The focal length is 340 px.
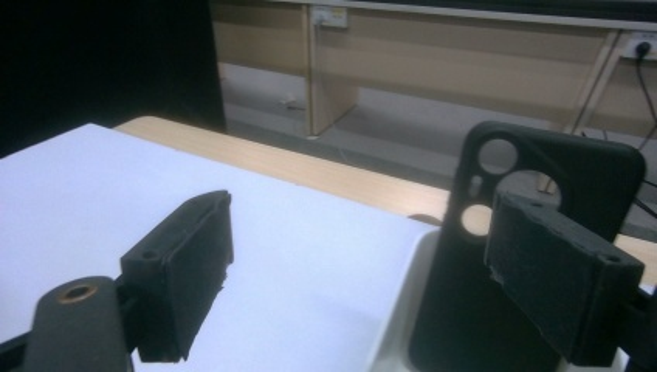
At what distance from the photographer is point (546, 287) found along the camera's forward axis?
76mm

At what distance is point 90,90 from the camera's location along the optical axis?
1.171 meters

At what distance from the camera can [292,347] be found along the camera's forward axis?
24.8 cm

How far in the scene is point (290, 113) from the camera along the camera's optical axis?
2.143m

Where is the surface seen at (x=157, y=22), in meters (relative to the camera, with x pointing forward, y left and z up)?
(1.297, 0.664, 0.636)

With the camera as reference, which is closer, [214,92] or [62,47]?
[62,47]

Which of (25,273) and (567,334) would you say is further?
(25,273)

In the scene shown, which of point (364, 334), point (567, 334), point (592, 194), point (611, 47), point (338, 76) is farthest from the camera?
point (338, 76)

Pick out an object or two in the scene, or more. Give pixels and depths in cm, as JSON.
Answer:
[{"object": "case", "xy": [453, 309], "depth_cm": 19.8}]

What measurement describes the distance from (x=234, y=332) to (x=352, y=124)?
1844 mm

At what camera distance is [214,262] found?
0.084 m

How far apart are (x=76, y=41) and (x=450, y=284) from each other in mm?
1378

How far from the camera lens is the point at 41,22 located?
98.7 cm

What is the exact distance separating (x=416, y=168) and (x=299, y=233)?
1385 mm

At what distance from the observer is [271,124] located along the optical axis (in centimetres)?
202.4

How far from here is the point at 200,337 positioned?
0.255 m

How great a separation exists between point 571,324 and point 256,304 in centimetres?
24.7

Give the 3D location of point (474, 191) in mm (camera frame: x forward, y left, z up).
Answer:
(176, -77, -3)
